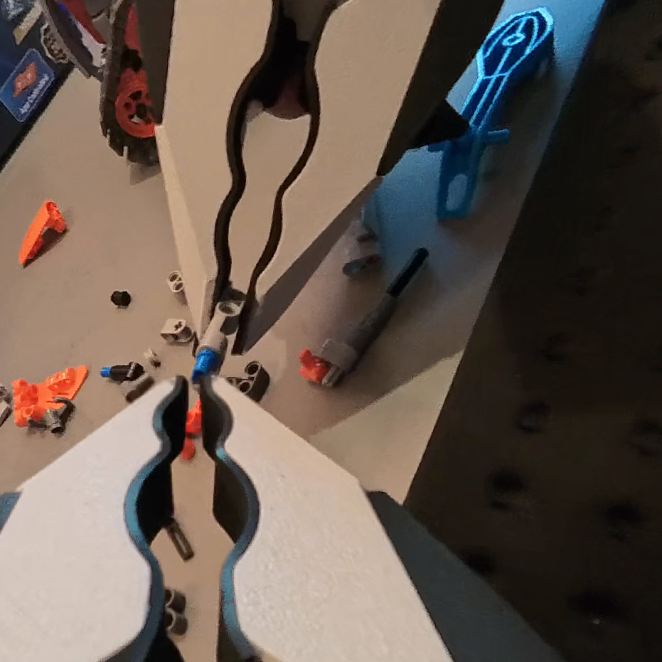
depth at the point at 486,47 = 27.9 centimetres
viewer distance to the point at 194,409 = 21.6 centimetres
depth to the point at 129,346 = 26.8 centimetres
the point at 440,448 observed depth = 16.6 centimetres
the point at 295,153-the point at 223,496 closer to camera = the point at 223,496
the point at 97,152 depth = 39.7 centimetres
